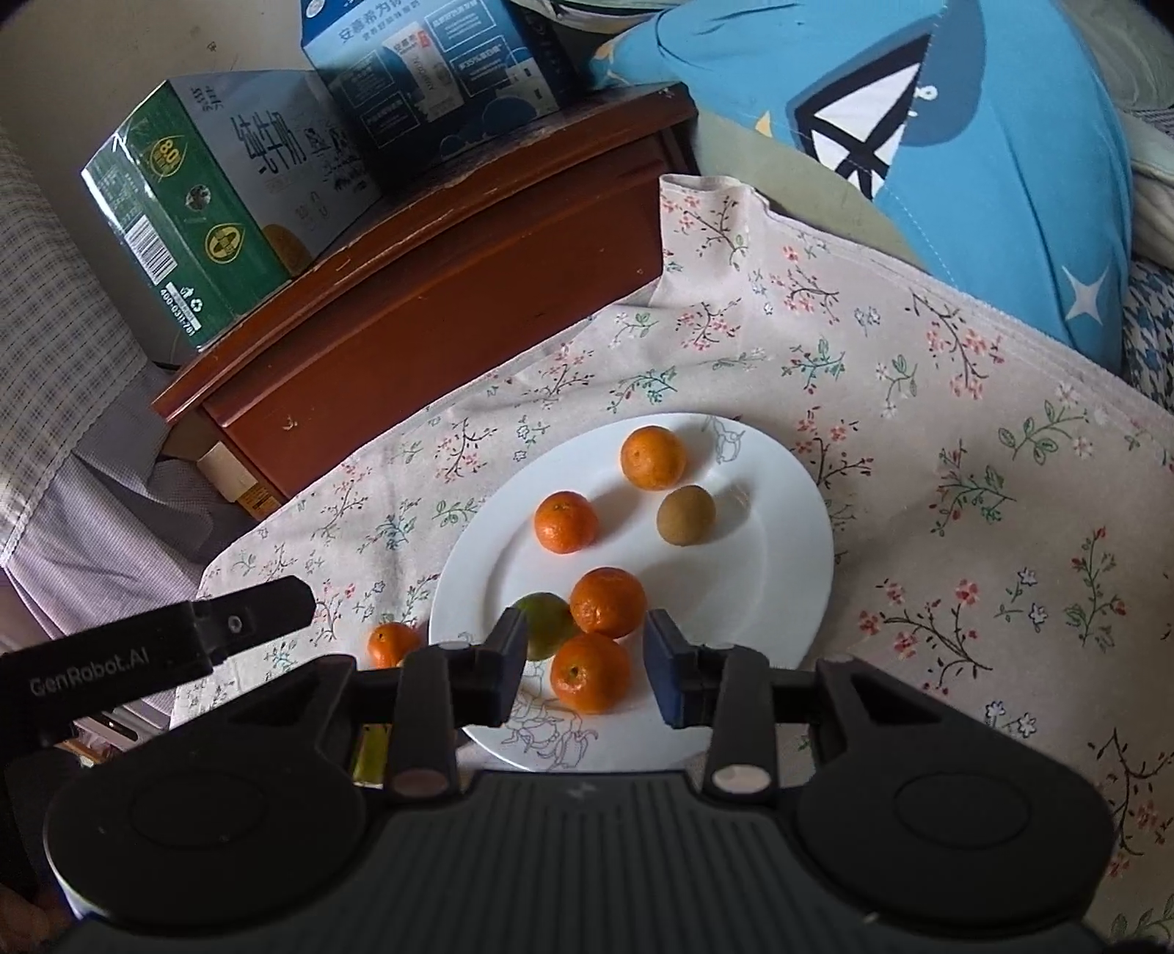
Say someone nudges the blue cushion seen at <976, 155> straight away from the middle of the picture. Would it slide left or right?
right

Suppose the image is mirrored so that its top and bottom trade places. Is the white plate seen at <778, 580> then on the left or right side?
right

